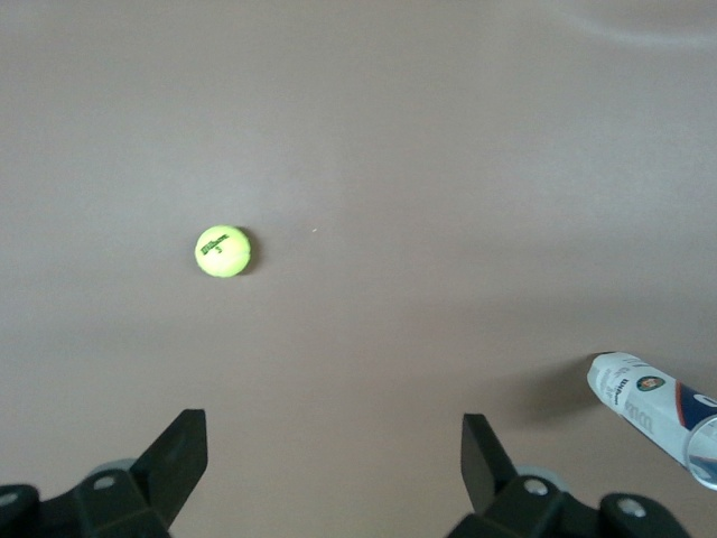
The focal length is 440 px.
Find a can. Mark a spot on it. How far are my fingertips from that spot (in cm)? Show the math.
Where the fingertips would meet: at (334, 438), depth ≈ 16.4 cm
Can: at (676, 415), depth ≈ 43.2 cm
Ahead = object depth - fingertip depth = 43.2 - 16.4 = 26.8 cm
Right of the fingertips ≈ 32.5 cm
Down from the fingertips ≈ 8.0 cm
Total distance = sqrt(ahead^2 + right^2 + down^2) = sqrt(26.8^2 + 32.5^2 + 8.0^2) = 42.9 cm
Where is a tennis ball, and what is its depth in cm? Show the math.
Location: (222, 251)
Opposite edges: (195, 251), (250, 251)
Size in the image = 250 - 195 = 55 px
Physical size ≈ 6.9 cm
Distance from the camera = focal length * physical size / size in the image = 440 * 6.9 / 55 = 55.2 cm
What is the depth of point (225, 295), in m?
0.622
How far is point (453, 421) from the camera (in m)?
0.629
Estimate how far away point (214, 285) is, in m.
0.620
